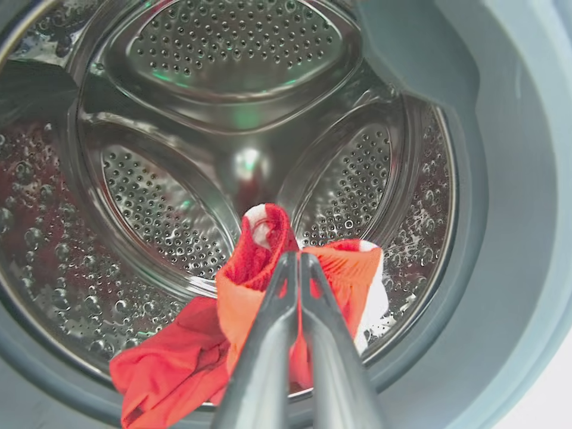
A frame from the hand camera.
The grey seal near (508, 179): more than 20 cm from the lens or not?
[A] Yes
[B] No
[B]
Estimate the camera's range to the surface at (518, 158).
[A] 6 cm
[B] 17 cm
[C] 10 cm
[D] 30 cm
[C]
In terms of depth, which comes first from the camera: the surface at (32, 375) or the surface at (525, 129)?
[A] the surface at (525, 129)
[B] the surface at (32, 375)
[A]
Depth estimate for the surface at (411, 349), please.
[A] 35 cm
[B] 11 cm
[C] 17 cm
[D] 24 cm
[C]
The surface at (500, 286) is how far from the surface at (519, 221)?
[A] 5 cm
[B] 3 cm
[B]
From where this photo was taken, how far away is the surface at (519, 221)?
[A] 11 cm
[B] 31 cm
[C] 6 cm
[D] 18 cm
[A]
